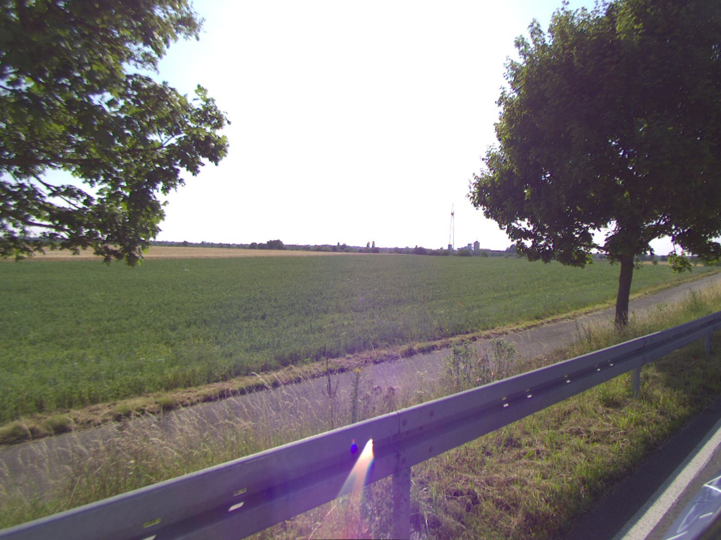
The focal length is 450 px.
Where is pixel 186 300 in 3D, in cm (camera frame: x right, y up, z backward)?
(-885, -150, -2282)

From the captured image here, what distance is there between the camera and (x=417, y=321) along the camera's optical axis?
17764 mm

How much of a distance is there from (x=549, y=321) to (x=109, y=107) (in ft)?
68.4

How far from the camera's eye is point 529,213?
13590 millimetres

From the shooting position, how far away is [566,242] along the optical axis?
1217 centimetres

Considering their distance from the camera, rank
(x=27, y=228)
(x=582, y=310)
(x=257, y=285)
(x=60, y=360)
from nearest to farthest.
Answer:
1. (x=27, y=228)
2. (x=60, y=360)
3. (x=582, y=310)
4. (x=257, y=285)

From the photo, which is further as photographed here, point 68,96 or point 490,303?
point 490,303

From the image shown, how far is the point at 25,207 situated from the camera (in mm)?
3578

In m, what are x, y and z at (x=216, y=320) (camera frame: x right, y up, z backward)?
(-5.70, -1.90, -17.65)

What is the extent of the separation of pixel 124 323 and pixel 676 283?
156 ft

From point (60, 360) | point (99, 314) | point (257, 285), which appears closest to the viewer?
point (60, 360)

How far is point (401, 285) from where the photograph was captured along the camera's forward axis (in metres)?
33.8

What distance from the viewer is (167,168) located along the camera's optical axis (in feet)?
13.0

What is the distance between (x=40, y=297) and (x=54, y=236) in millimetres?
24453

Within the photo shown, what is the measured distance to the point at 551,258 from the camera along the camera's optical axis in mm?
13850

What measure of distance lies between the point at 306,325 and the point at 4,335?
9.74 m

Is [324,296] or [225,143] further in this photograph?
[324,296]

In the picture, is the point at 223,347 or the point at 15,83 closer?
the point at 15,83

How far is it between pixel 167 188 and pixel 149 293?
25.4 metres

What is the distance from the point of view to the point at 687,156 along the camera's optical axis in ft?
31.8

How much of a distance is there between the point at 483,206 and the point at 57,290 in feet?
83.6

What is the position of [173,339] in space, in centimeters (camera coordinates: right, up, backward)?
(-593, -214, -1425)

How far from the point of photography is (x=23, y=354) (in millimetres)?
11844
